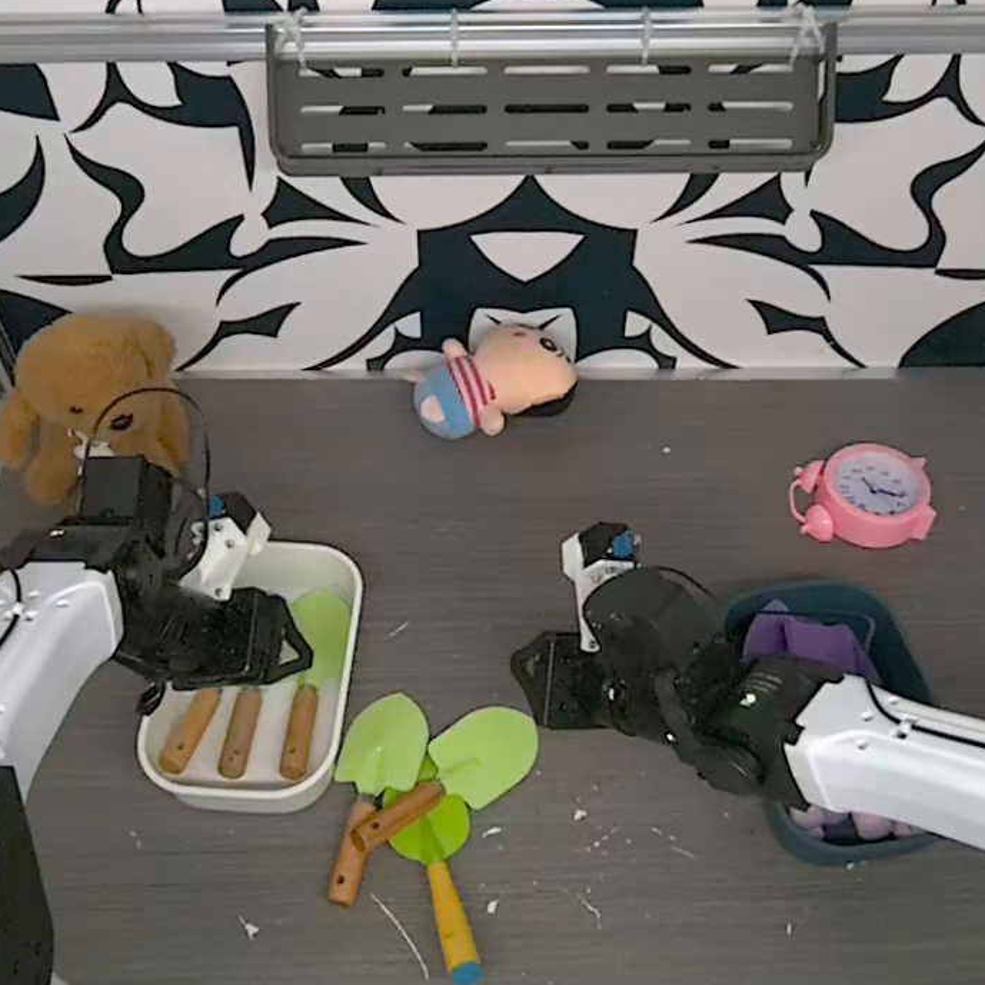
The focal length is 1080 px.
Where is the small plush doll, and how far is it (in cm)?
(518, 369), 113.4 cm
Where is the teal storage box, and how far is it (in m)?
(897, 661), 0.958 m
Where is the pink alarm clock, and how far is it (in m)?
(865, 492), 1.097 m
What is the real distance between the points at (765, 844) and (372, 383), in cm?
65.6
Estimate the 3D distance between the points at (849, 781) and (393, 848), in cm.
42.6
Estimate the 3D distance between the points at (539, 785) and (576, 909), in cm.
10.7
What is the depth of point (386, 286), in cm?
117.8
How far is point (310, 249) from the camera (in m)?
1.132
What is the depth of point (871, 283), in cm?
118.9
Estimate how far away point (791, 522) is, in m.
1.107
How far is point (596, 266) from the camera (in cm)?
116.4
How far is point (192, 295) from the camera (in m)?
1.189
